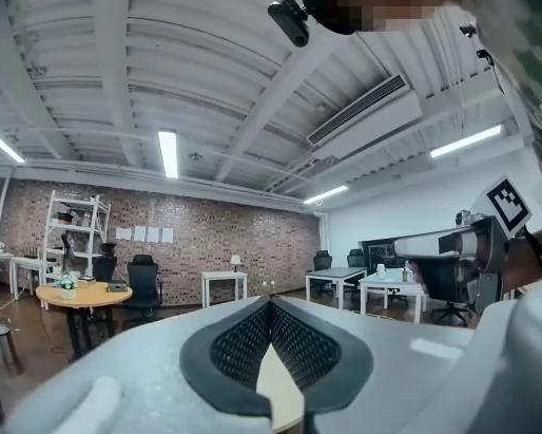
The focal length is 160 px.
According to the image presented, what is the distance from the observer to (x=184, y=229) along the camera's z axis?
2.94 metres

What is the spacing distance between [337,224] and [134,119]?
16.879 feet

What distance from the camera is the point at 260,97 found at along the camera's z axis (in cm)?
156.0

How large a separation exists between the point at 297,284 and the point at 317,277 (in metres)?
1.75

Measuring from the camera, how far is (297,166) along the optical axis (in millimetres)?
2701

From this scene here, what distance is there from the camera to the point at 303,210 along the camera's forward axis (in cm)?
459.1

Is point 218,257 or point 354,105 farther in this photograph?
point 218,257

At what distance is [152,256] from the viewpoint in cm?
252.1

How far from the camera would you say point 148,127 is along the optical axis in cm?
179.6

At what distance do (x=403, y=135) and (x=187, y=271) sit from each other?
4265 millimetres

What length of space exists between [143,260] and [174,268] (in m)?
0.74

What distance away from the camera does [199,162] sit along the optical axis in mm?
2835

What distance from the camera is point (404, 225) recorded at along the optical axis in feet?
10.11

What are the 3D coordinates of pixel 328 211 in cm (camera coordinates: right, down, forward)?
(180.9, -17.0, 484.6)

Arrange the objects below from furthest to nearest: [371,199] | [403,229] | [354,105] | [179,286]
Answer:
[371,199] → [403,229] → [179,286] → [354,105]

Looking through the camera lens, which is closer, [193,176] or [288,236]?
[193,176]

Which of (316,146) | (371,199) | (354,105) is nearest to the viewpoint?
(354,105)

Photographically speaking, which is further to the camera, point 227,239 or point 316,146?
point 227,239

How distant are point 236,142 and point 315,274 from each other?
8.579 feet

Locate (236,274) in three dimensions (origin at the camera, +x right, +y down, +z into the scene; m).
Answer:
(-0.679, 1.135, 3.004)

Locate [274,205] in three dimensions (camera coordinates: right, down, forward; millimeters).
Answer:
(96, -302, 4084)

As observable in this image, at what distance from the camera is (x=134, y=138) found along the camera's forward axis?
185.7 cm

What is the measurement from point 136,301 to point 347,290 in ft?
14.37
